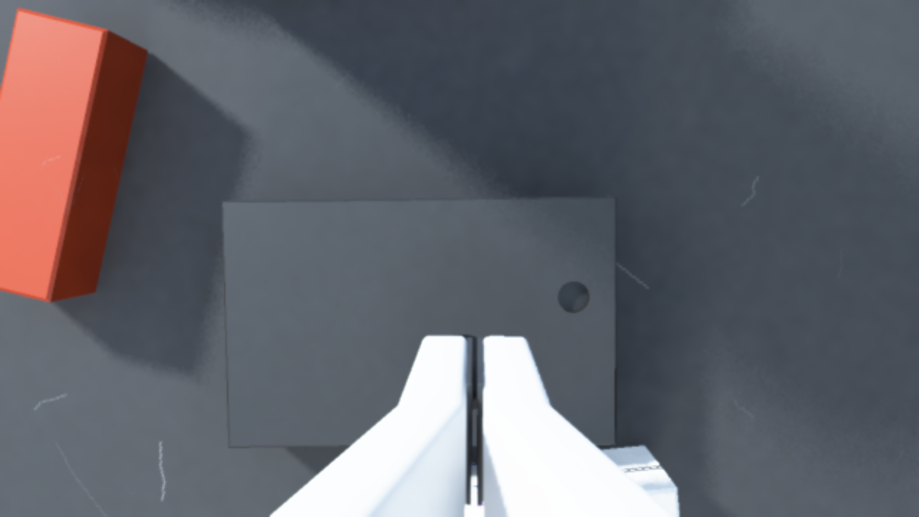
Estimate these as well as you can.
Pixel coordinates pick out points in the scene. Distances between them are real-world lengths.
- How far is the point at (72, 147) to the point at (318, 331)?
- 7.1 cm.
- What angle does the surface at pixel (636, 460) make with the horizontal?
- 90°.
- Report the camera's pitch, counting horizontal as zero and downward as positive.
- 87°.
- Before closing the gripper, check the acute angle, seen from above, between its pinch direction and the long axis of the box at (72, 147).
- 76°.
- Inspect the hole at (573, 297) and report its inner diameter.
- 0.7 cm.
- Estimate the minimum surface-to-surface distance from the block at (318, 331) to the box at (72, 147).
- 3.4 cm.
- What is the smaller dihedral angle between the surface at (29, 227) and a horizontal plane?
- 0°.
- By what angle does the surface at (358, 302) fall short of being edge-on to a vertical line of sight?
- 90°.
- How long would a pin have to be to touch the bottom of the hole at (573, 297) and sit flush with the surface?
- 0.3 cm.
